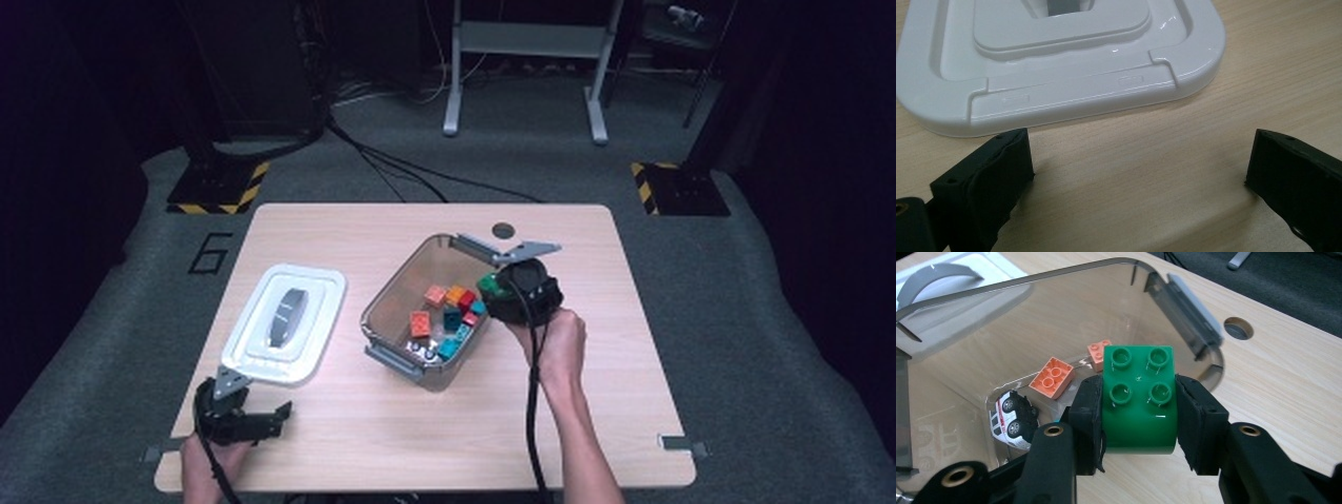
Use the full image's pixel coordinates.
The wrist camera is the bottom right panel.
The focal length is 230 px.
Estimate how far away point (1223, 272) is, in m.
1.46
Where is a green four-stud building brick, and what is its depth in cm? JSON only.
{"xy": [1138, 396], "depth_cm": 9.7}
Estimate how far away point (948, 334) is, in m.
0.21
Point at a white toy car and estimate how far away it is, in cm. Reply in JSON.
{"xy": [1012, 419], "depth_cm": 22.7}
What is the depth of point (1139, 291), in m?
0.24
